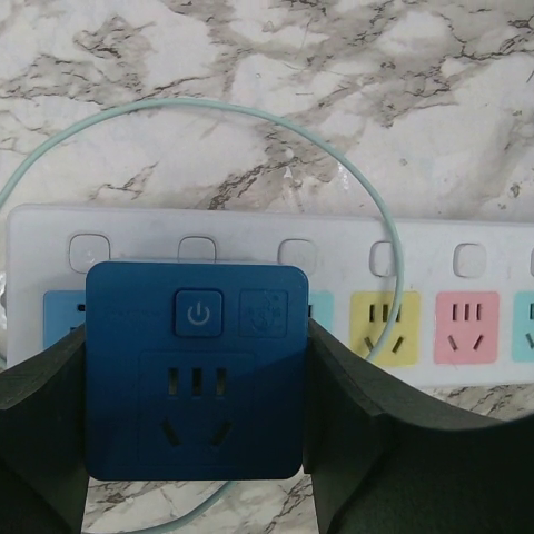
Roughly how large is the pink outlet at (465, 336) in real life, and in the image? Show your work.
True size ≈ 3.4 cm
Edges: (465, 363), (467, 292)
Size in pixels = √((467 − 465)² + (363 − 292)²) = 71 px
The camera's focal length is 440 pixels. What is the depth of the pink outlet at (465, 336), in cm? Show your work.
Distance = focal length × true size / size in pixels = 440 × 3.4 / 71 = 21.1 cm
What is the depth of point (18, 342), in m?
0.17
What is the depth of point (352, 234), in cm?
19.1
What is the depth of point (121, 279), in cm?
11.3
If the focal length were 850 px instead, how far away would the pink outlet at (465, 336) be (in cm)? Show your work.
Distance = focal length × true size / size in pixels = 850 × 3.4 / 71 = 40.7 cm
